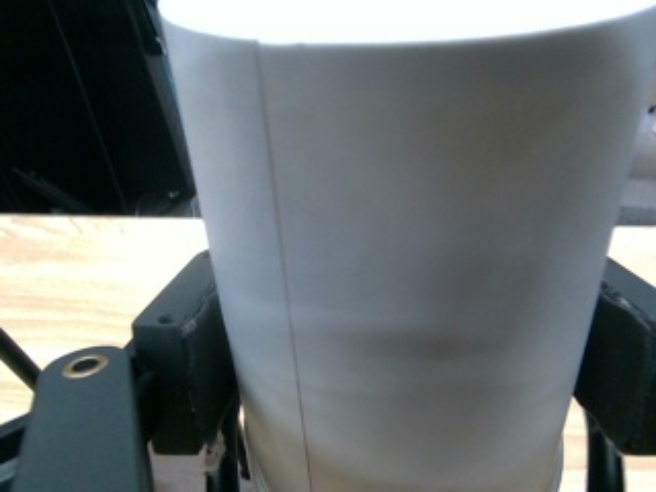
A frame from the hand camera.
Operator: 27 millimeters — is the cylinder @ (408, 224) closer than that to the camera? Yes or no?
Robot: no
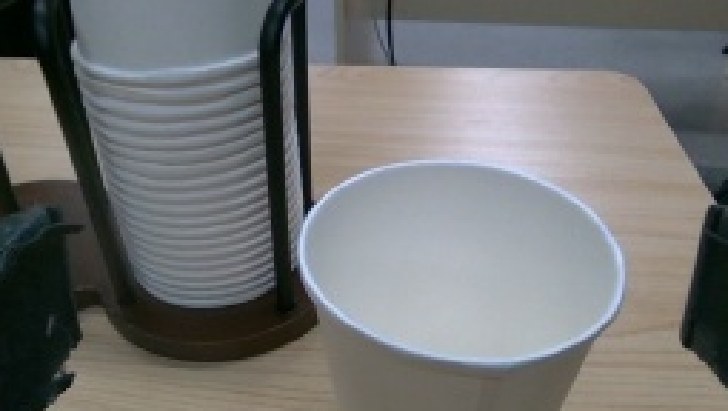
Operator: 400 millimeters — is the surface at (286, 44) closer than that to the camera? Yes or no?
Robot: yes
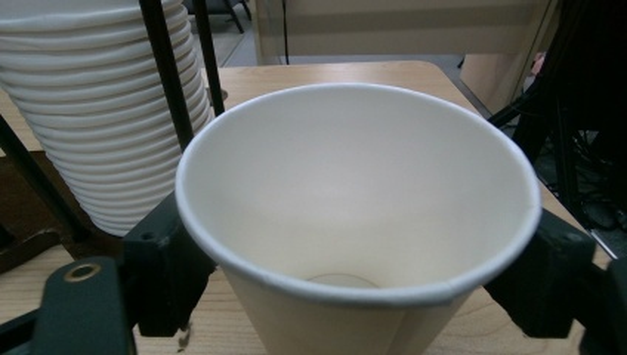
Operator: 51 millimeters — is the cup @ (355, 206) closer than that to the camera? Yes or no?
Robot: no
